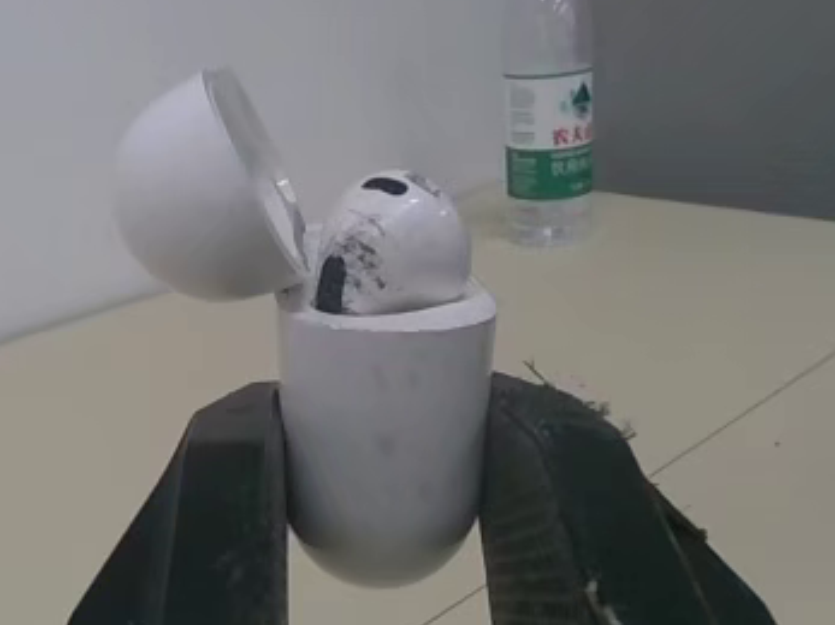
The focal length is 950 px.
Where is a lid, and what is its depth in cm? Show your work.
Pixel: (210, 217)
Edges: (159, 97), (242, 297)
Span in the image = √((242 - 159)² + (297 - 97)²) = 217 px
True span ≈ 1.9 cm
Depth = focal length · true span / span in the image = 950 · 1.9 / 217 = 8.3 cm
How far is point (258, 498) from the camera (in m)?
0.073
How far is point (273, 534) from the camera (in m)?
0.071
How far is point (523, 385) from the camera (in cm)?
8.7
